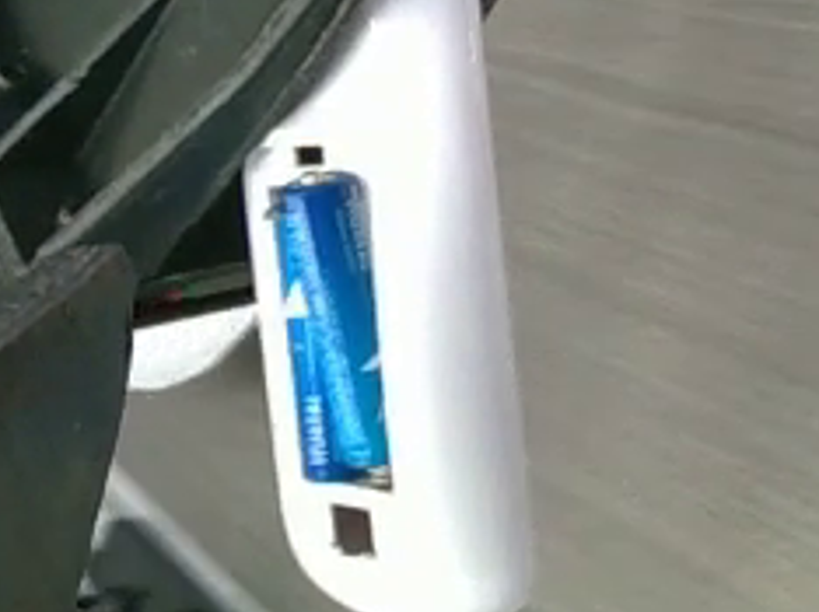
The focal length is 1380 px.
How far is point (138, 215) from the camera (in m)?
0.198
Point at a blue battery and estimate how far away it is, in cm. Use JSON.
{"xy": [327, 295], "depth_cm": 19.3}
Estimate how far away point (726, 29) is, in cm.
42.6
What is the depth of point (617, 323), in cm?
42.5
